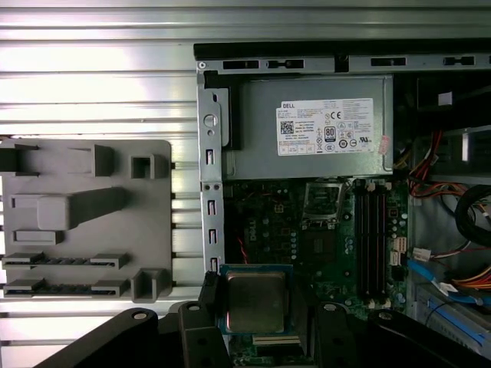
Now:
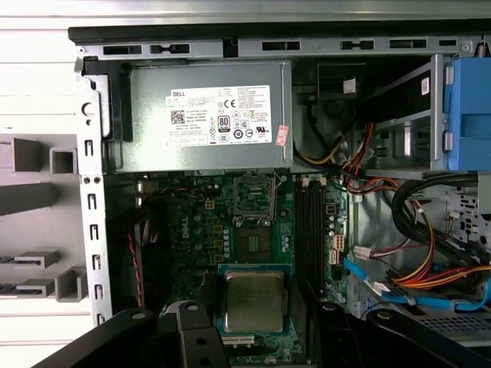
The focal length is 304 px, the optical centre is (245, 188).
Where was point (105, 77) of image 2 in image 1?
[225, 90]
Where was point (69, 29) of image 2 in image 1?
[194, 46]
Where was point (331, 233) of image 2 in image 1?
[393, 235]
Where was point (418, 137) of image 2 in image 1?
[476, 143]
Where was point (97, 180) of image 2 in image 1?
[216, 187]
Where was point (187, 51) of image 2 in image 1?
[301, 66]
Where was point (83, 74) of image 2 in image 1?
[205, 88]
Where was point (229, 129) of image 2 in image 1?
[334, 139]
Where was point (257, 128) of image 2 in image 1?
[360, 138]
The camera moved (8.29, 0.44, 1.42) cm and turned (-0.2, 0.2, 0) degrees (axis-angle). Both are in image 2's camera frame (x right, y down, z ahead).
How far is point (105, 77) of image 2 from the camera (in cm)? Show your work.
In image 1: (225, 90)
Lens distortion: small
Without the rotation = (225, 90) rotated by (0.2, -0.2, 0) degrees = (224, 89)
Disparity in x = 224 − 105 = 119 px
Pixels from centre = 224 − 245 = -21 px
Depth = (focal length × move right − pixels from centre × move ahead) / disparity = (304 × 8.29 − (-21) × 1.42) / 119 = (2520.16 − (-29.82)) / 119 = 2549.98 / 119 = 21.4 cm
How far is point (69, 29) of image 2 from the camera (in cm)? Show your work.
In image 1: (194, 46)
Lens distortion: small
Without the rotation = (194, 46) rotated by (0.2, -0.2, 0) degrees = (193, 45)
Disparity in x = 193 − 69 = 124 px
Pixels from centre = 193 − 245 = -52 px
Depth = (focal length × move right − pixels from centre × move ahead) / disparity = (304 × 8.29 − (-52) × 1.42) / 124 = (2520.16 − (-73.84)) / 124 = 2594 / 124 = 20.9 cm
